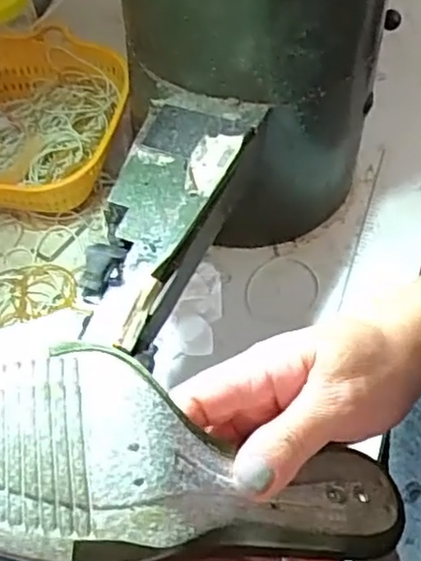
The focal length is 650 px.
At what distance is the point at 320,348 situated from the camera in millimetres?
276

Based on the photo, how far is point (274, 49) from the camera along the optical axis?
0.451m

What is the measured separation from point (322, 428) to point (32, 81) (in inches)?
23.58

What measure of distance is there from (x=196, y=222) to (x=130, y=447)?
242 millimetres

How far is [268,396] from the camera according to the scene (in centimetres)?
27.2

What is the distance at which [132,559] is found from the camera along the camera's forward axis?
0.203 m

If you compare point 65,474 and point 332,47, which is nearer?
point 65,474

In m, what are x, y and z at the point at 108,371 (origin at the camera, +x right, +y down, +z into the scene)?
(-0.038, 0.034, 0.242)

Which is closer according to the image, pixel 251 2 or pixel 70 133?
pixel 251 2

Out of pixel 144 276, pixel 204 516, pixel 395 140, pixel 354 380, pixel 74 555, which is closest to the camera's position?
pixel 74 555

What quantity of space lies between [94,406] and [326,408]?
0.094 m

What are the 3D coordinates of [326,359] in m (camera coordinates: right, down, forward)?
(0.048, 0.033, 0.270)

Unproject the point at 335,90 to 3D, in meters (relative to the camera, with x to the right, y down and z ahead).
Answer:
(0.094, -0.144, 0.495)

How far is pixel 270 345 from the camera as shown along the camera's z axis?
0.287 meters

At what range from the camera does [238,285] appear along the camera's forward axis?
621 mm

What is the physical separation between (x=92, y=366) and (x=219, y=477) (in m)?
0.064

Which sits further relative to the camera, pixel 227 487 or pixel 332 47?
pixel 332 47

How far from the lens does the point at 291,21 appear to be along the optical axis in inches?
17.02

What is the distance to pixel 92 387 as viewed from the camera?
237 mm

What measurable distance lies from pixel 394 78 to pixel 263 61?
356 mm

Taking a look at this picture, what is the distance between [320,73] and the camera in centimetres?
47.5

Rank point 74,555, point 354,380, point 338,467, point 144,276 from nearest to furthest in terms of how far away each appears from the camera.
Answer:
point 74,555 → point 354,380 → point 338,467 → point 144,276

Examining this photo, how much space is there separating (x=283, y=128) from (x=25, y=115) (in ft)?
0.958
